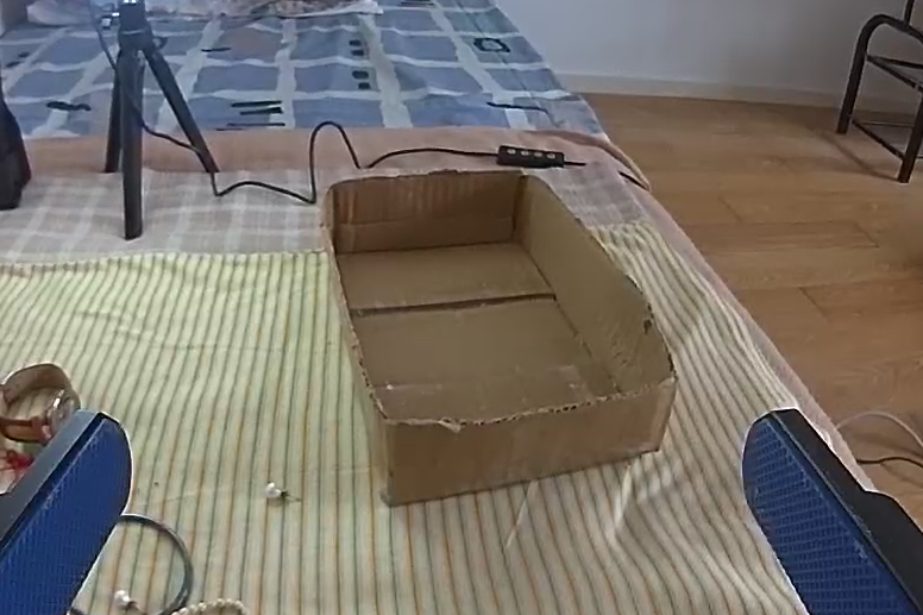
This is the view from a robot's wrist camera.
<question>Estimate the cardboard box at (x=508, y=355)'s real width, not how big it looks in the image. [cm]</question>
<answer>About 18.5 cm</answer>
